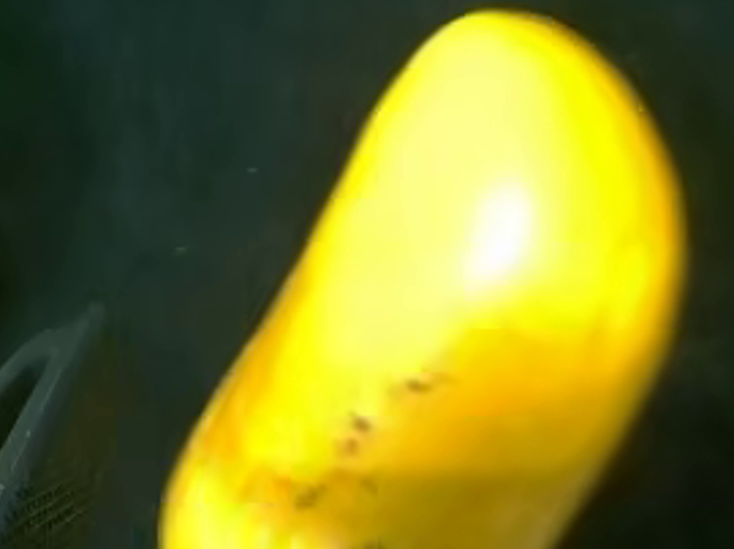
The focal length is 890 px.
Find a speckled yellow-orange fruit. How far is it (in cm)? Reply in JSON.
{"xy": [422, 409], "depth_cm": 11.6}
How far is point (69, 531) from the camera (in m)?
0.105
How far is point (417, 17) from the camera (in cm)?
14.1
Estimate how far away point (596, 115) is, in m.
0.115
